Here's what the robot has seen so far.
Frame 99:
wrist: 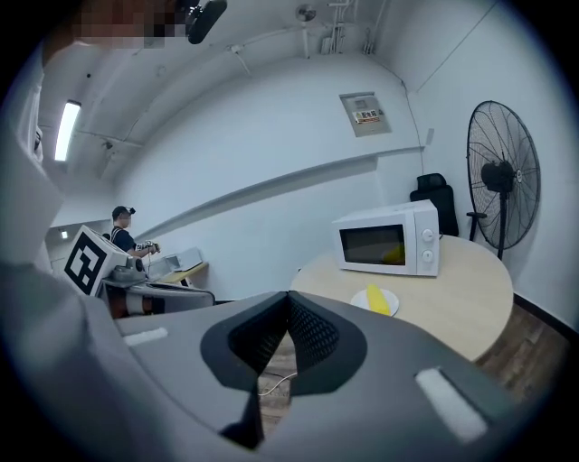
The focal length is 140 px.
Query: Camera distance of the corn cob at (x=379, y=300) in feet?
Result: That's 1.1 feet.
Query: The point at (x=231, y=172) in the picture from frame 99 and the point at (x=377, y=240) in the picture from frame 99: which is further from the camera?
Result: Looks like the point at (x=231, y=172) in the picture from frame 99.
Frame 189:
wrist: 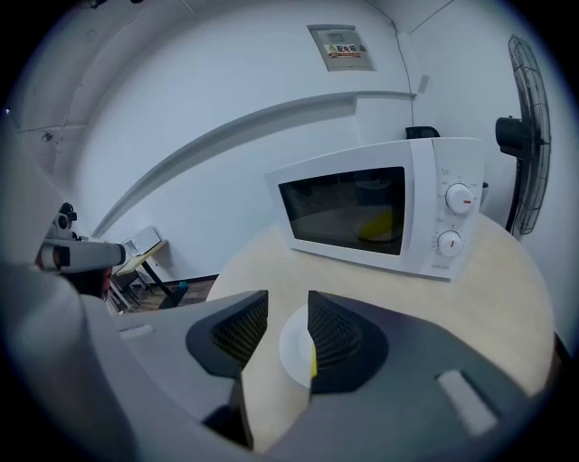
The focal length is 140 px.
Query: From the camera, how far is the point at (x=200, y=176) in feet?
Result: Close to 3.7 feet.
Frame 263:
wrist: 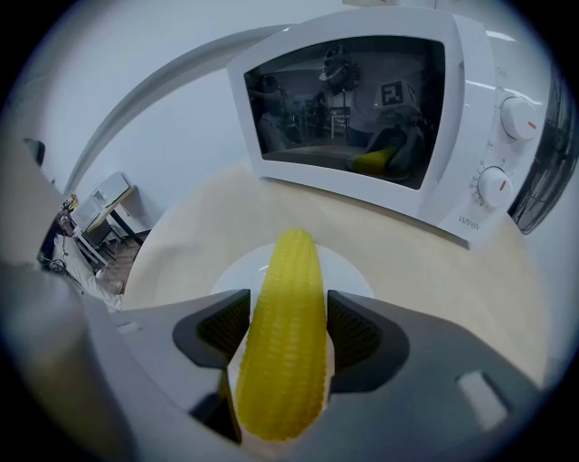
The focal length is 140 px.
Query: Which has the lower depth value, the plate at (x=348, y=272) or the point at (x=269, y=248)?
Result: The plate at (x=348, y=272).
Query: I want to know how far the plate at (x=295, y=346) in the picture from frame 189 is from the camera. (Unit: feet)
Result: Roughly 0.6 feet.
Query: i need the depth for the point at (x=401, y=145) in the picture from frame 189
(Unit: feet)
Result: Approximately 0.5 feet.
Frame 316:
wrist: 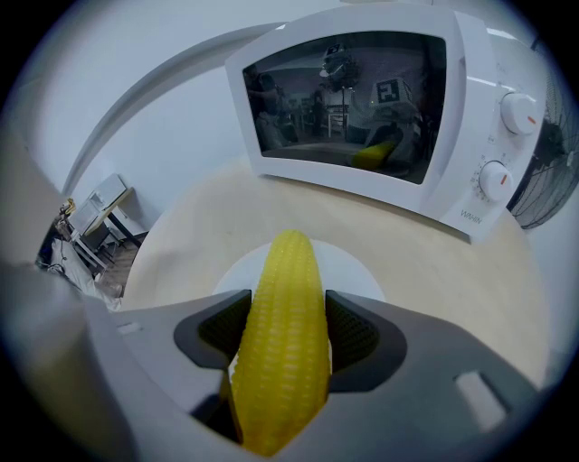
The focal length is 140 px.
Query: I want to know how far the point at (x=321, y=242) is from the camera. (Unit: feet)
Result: It's 0.5 feet away.
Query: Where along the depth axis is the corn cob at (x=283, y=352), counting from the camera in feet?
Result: Estimated at 0.2 feet.
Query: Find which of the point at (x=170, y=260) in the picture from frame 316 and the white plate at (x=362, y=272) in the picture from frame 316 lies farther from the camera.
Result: The point at (x=170, y=260) in the picture from frame 316 is farther.
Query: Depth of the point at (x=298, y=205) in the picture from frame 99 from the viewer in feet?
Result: It's about 5.0 feet away.
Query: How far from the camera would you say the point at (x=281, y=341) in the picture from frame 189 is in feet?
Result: The depth is 0.6 feet.
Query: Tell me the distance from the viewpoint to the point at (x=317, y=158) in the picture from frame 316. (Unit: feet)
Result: Its depth is about 0.7 feet.
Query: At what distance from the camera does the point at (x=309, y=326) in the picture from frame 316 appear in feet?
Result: Close to 0.2 feet.
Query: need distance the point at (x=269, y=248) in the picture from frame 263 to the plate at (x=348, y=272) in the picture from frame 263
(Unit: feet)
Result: Around 0.3 feet, point to point.
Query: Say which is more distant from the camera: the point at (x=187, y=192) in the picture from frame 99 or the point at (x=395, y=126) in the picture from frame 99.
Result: The point at (x=187, y=192) in the picture from frame 99 sits farther back.
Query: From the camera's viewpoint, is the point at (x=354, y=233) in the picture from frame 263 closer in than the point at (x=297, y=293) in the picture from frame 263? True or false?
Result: False
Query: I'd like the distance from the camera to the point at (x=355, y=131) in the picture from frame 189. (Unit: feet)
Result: I'd say 3.3 feet.
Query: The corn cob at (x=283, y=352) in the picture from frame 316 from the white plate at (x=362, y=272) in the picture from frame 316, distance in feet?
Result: Just about 0.3 feet.
